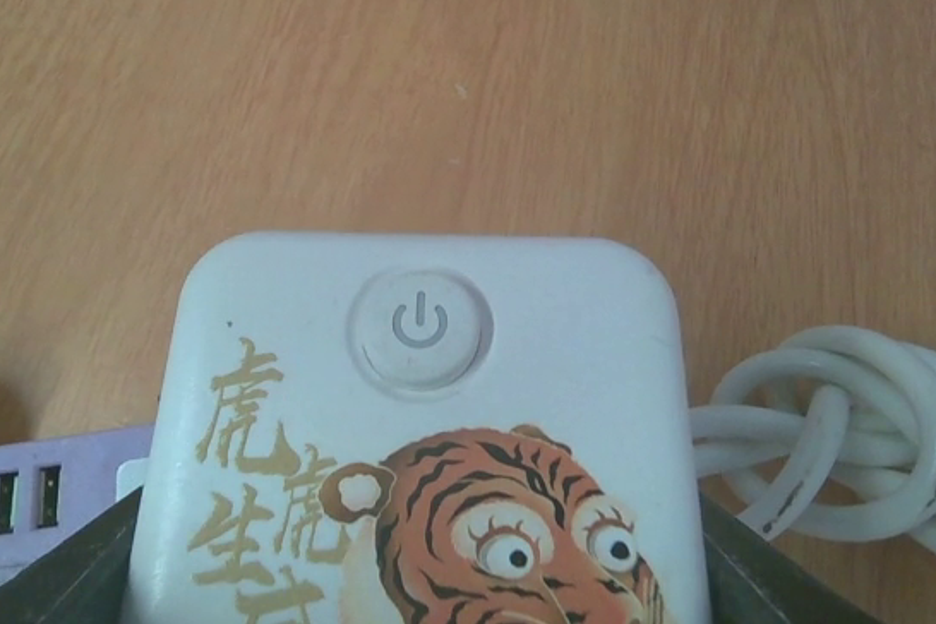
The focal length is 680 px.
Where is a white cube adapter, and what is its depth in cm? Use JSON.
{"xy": [420, 426], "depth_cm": 6.6}
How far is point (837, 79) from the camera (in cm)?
20.2
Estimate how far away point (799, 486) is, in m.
0.13
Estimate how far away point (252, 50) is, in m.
0.22
